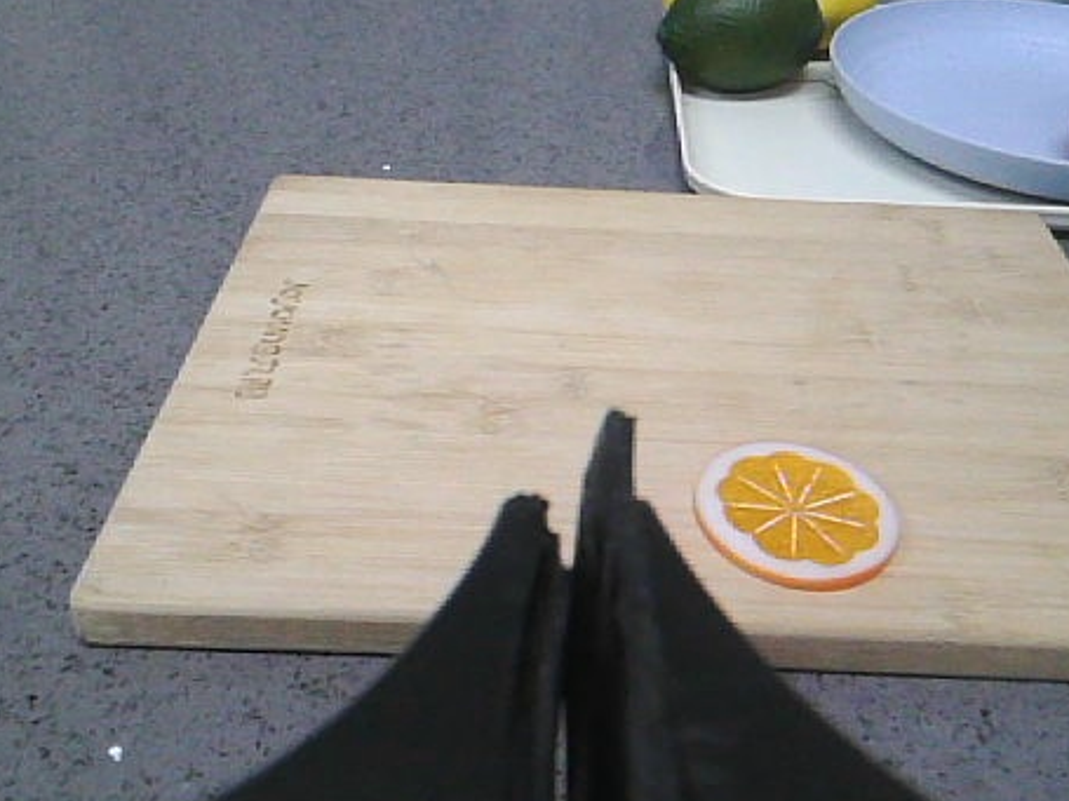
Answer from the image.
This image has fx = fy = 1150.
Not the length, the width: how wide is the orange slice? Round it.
0.06 metres
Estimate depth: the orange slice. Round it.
0.33 metres
